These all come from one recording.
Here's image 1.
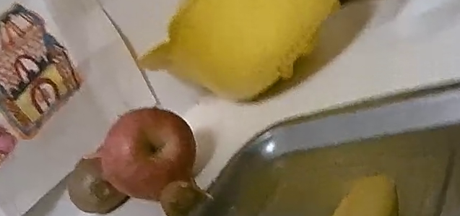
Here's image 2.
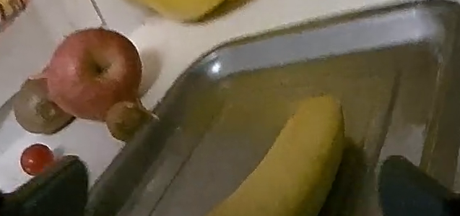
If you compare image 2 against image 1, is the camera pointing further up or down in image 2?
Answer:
down
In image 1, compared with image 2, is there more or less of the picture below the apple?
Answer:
less
